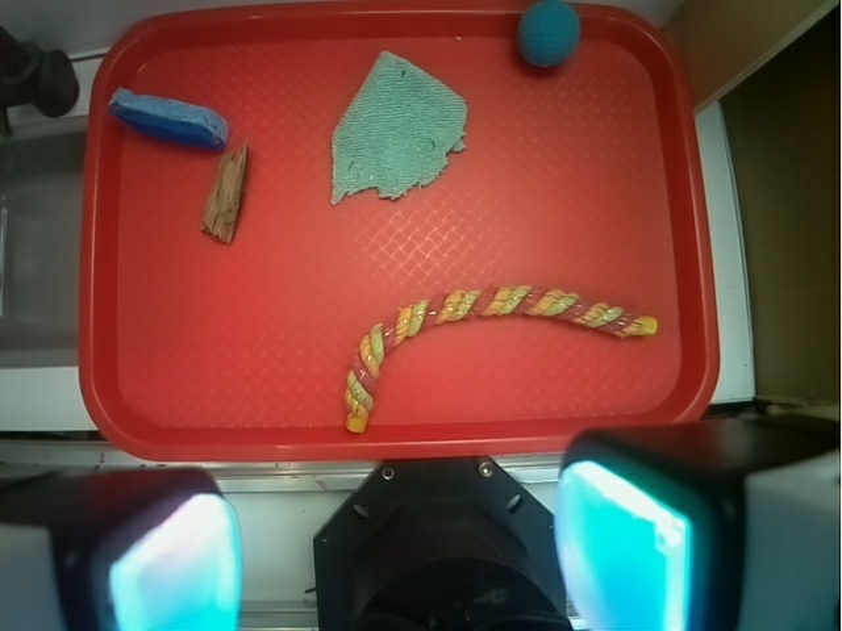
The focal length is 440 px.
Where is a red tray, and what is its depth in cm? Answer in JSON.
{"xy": [262, 381], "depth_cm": 27.2}
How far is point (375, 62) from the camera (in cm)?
29.1
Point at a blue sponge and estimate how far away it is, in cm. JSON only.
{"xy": [167, 117], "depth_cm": 26.0}
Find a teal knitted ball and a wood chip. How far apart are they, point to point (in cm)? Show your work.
Teal knitted ball: pixel (549, 34), depth ≈ 26.4 cm
Wood chip: pixel (229, 192), depth ≈ 27.2 cm
Difference in the image plane ≈ 22.7 cm
Depth difference = 27.2 − 26.4 = 0.8 cm
Distance = √(difference in the image plane² + depth difference²) = √(22.7² + 0.8²) = 22.7 cm
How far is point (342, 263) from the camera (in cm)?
27.9
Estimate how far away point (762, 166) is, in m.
0.271
